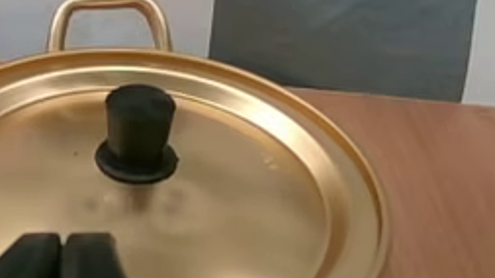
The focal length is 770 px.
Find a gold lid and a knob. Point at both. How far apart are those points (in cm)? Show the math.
Gold lid: pixel (255, 249), depth ~ 23.5 cm
Knob: pixel (137, 155), depth ~ 25.7 cm
Difference in the image plane ~ 4.5 cm
Depth difference = 25.7 - 23.5 = 2.2 cm
Straight-line distance = sqrt(difference in the image plane**2 + depth difference**2) = sqrt(4.5**2 + 2.2**2) = 5.0 cm
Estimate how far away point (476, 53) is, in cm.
45.6
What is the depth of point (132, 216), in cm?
24.3
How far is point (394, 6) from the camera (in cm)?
45.0
